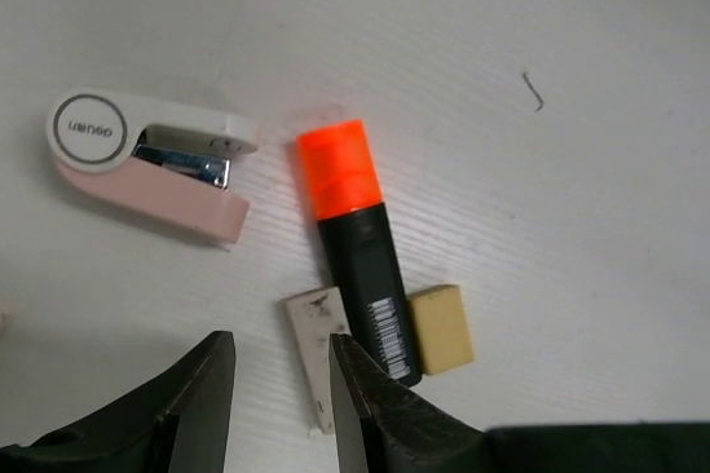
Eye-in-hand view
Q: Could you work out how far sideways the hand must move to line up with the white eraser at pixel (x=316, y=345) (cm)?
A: Maybe 1.2 centimetres right.
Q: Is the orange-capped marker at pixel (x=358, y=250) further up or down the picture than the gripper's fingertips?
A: In the picture, the orange-capped marker at pixel (x=358, y=250) appears further up.
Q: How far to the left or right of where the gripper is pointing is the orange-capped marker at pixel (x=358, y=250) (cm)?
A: Roughly 2.8 centimetres right for the orange-capped marker at pixel (x=358, y=250).
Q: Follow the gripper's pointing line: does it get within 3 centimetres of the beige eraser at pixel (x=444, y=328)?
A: Nope.
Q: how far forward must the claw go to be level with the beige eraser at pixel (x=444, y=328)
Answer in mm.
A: The beige eraser at pixel (x=444, y=328) is 31 millimetres ahead.
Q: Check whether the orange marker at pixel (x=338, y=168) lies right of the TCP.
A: Yep.
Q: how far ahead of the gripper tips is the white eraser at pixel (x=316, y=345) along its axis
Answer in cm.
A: About 2.0 centimetres, forward only.
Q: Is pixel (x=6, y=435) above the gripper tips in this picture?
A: Nope.
